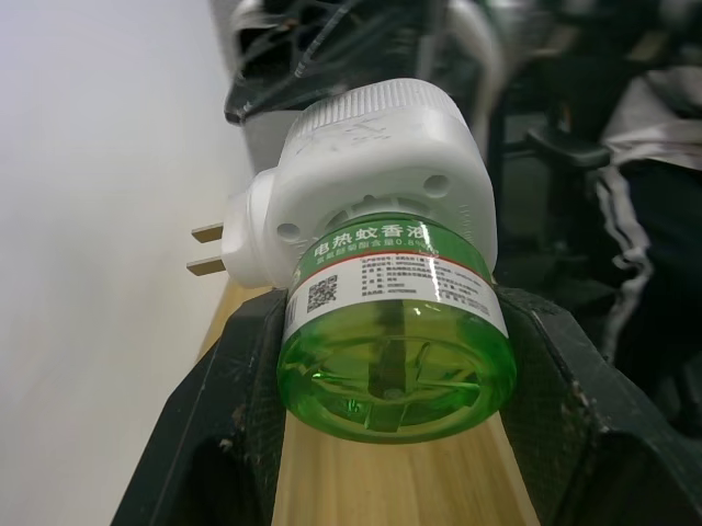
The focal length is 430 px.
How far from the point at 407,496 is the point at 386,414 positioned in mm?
198

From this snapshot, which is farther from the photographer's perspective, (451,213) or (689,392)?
(689,392)

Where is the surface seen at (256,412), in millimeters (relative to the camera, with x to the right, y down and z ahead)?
(-14, 22, 63)

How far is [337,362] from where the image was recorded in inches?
2.79

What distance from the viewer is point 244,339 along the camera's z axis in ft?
0.231

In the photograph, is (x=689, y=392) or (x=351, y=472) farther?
(x=689, y=392)

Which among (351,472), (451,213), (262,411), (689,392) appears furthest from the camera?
(689,392)

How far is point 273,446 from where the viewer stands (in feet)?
0.236

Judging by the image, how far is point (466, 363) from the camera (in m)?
0.070

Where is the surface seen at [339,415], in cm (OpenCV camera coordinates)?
(-0.2, 2.8, 8.0)

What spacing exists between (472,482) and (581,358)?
21.6 cm

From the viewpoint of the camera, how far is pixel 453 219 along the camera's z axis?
0.094 meters

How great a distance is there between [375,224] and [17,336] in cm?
22.7

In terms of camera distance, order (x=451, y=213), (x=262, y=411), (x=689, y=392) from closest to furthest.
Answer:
1. (x=262, y=411)
2. (x=451, y=213)
3. (x=689, y=392)

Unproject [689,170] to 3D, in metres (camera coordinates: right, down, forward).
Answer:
(0.632, -0.170, 0.791)

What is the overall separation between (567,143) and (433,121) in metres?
0.919

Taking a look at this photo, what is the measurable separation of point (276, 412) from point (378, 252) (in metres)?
0.033

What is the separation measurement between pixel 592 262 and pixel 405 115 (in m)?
0.958

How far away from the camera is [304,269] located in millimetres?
82

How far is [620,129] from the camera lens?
84.8 centimetres

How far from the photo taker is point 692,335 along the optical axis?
2.529ft

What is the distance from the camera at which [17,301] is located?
0.221 metres
